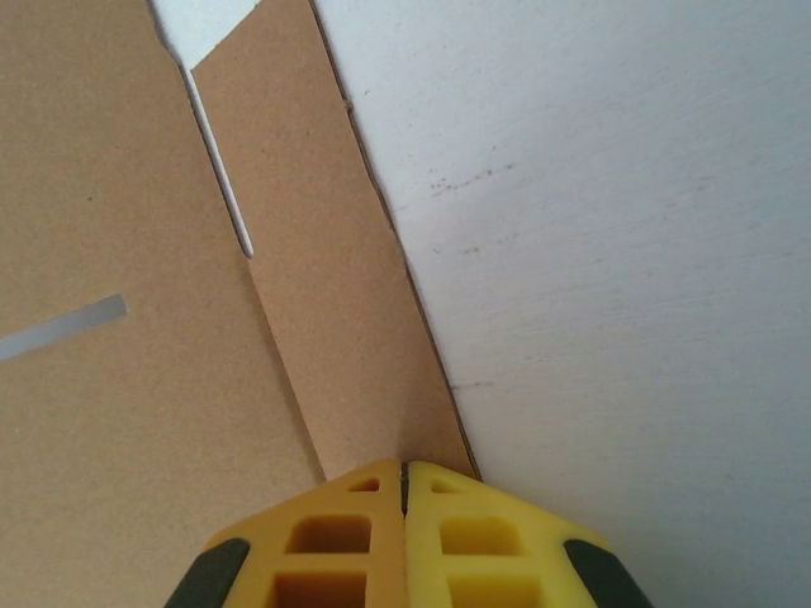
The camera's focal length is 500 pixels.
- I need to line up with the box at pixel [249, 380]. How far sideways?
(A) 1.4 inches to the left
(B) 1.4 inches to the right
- A
